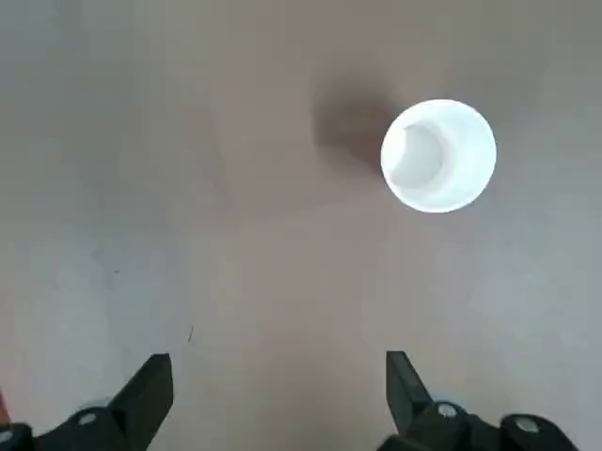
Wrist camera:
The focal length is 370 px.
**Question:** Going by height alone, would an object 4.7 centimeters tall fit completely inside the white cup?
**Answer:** yep

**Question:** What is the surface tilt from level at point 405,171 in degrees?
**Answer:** 5°

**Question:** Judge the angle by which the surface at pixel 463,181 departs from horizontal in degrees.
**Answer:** 84°

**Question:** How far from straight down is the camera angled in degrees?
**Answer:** 11°

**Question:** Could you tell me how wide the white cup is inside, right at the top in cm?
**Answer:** 6.7 centimeters

